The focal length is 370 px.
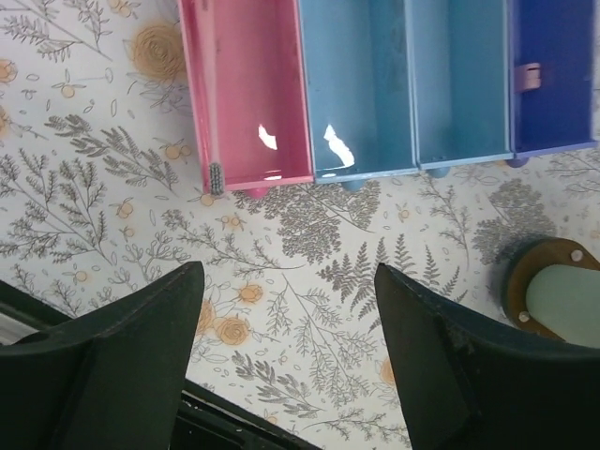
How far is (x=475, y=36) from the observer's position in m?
0.286

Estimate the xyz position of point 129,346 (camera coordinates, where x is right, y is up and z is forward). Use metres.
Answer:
(-0.037, -0.027, 0.084)

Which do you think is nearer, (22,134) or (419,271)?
(22,134)

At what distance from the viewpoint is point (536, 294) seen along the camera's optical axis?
0.339 meters

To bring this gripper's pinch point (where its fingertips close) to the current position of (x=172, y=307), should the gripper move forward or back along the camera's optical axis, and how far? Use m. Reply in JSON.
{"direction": "back", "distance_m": 0.037}

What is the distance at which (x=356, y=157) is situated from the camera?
32.4 cm

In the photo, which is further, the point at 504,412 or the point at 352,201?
the point at 352,201

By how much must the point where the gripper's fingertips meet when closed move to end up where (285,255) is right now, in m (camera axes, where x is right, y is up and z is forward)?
(-0.005, -0.006, 0.185)

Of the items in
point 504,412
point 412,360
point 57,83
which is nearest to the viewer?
point 504,412

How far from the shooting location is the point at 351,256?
345mm

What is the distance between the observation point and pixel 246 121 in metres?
0.304

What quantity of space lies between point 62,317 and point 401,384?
0.305m

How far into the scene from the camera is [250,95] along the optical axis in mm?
301

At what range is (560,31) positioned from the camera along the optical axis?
0.967 feet

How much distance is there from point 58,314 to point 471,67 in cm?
40.2

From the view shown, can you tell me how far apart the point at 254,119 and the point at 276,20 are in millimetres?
80

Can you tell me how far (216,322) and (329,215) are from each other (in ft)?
0.464

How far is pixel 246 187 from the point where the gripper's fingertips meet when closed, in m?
0.108

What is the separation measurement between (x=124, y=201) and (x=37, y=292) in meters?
0.107

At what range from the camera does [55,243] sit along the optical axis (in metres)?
0.300

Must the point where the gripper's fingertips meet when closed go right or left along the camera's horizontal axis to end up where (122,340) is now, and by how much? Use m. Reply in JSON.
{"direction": "left", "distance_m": 0.036}

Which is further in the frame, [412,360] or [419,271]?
[419,271]

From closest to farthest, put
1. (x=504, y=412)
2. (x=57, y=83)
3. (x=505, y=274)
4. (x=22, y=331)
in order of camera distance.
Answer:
1. (x=504, y=412)
2. (x=57, y=83)
3. (x=22, y=331)
4. (x=505, y=274)

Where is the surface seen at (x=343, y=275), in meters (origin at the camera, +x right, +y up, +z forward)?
(0.048, -0.044, 0.346)

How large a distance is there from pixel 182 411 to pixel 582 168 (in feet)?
1.524

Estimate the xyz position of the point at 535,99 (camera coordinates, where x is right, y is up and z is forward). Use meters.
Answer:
(0.217, 0.115, 0.324)

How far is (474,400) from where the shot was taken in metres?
0.071
